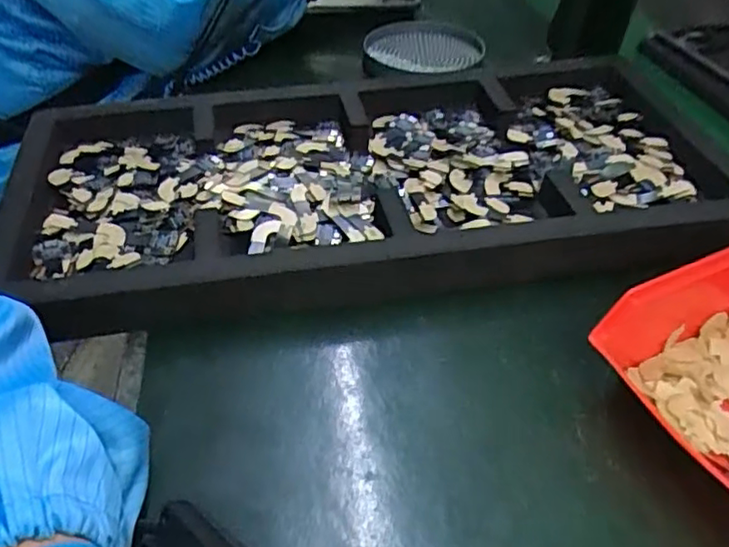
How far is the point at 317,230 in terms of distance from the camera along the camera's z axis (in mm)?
418

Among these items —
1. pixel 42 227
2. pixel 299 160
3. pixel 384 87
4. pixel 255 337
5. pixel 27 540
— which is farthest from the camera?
pixel 384 87

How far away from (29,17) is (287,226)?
1.251ft

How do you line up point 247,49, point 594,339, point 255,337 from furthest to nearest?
1. point 247,49
2. point 255,337
3. point 594,339

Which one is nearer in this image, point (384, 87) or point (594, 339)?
point (594, 339)

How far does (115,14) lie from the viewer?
0.54 metres

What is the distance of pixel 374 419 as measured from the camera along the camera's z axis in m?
0.33

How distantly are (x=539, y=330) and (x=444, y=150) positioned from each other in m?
0.17

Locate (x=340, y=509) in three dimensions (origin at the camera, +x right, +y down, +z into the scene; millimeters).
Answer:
(-11, 108, 292)

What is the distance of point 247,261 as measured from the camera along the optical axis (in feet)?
1.20

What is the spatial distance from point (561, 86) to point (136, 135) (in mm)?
339

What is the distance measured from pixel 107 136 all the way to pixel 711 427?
17.74 inches

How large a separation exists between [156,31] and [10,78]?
0.24m

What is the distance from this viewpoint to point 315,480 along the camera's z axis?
30.2cm

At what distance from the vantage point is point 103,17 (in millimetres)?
552

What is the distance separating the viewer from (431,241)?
38.7 centimetres

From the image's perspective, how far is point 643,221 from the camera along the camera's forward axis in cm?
39.7

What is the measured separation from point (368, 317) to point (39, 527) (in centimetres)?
21.2

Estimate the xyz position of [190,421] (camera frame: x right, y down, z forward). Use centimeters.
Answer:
(-8.9, 7.6, 32.3)

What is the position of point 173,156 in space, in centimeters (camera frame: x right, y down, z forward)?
(-14.8, -9.1, 49.3)

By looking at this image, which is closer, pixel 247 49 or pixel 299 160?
pixel 299 160

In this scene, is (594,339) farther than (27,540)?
Yes

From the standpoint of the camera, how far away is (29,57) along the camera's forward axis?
64.4 cm
